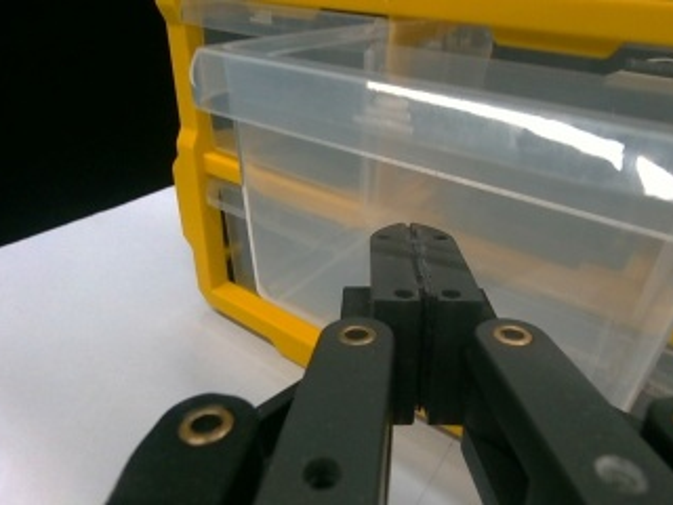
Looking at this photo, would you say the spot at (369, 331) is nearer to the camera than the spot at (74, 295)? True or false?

true

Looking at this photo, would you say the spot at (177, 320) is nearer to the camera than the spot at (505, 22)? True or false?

false

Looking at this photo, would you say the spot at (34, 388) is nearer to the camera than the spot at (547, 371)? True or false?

false

